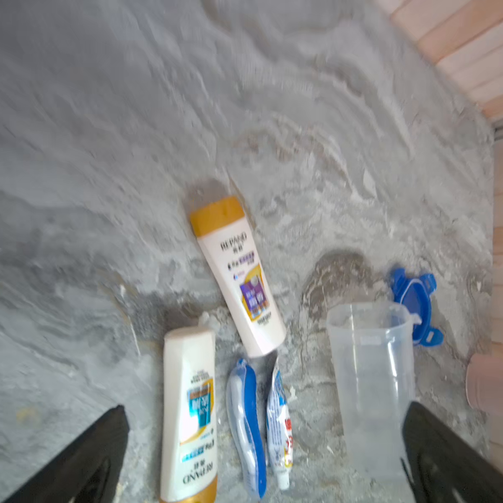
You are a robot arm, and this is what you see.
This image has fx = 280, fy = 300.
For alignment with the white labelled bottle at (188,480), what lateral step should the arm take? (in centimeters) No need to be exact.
5 centimeters left, more or less.

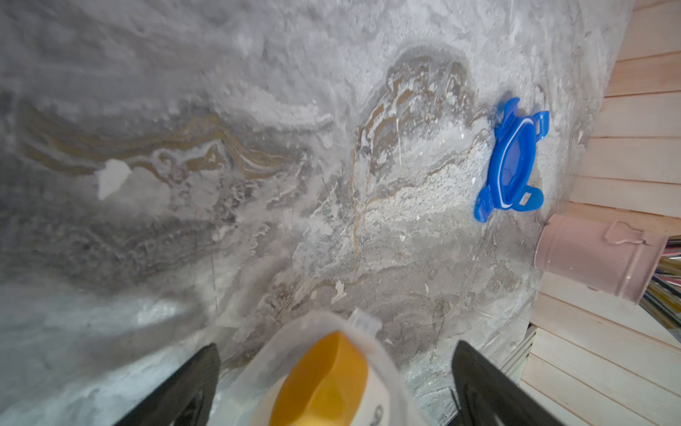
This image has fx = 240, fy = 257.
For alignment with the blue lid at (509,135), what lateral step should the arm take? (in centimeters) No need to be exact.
15 centimeters right, more or less.

